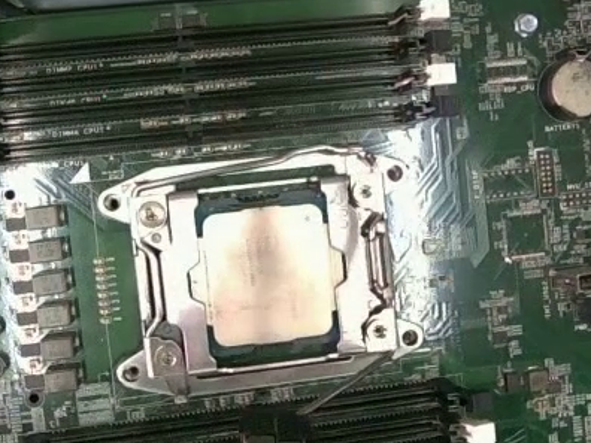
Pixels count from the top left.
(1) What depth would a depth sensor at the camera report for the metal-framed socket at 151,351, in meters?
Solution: Along the camera's viewing axis, the metal-framed socket at 151,351 is 0.189 m out.
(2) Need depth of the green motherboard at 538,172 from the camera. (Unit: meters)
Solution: The range from the camera to the green motherboard at 538,172 is 0.217 m.
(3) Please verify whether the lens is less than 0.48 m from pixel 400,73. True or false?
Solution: True
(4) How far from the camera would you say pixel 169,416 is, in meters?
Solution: Pixel 169,416 is at a depth of 0.195 m.
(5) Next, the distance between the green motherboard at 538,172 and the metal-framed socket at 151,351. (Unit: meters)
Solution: The green motherboard at 538,172 and the metal-framed socket at 151,351 are 0.147 m apart.
